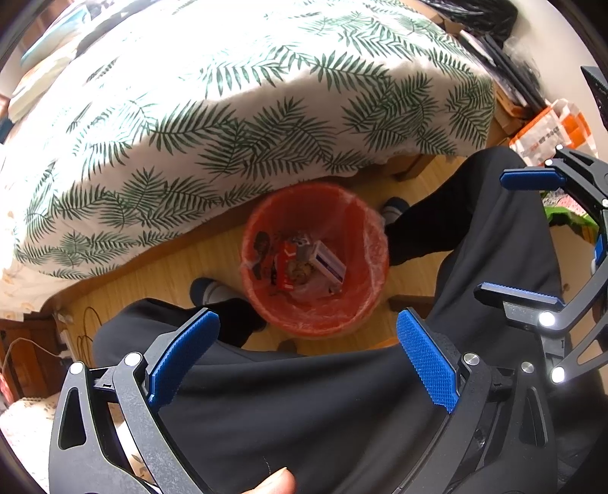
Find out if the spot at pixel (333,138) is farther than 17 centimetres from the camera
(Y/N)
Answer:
Y
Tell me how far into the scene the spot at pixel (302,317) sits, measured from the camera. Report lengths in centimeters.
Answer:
about 45.6 centimetres
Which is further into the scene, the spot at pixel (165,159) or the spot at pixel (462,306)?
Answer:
the spot at pixel (165,159)
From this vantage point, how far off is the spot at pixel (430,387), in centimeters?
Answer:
about 7.1 centimetres
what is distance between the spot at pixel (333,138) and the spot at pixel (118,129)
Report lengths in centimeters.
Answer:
about 32.2 centimetres
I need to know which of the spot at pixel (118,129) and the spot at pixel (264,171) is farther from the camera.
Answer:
the spot at pixel (264,171)
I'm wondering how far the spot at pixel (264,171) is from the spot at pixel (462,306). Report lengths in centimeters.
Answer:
about 34.7 centimetres
